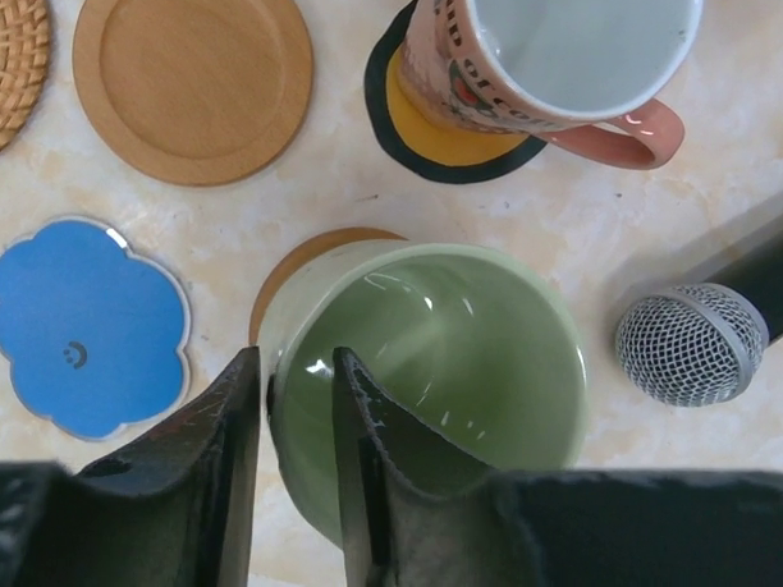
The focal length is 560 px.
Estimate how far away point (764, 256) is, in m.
0.239
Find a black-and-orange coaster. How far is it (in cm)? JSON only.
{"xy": [435, 140], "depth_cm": 23.1}
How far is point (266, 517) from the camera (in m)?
0.238
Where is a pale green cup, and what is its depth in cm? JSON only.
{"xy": [486, 357], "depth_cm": 18.1}
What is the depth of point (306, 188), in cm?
22.6
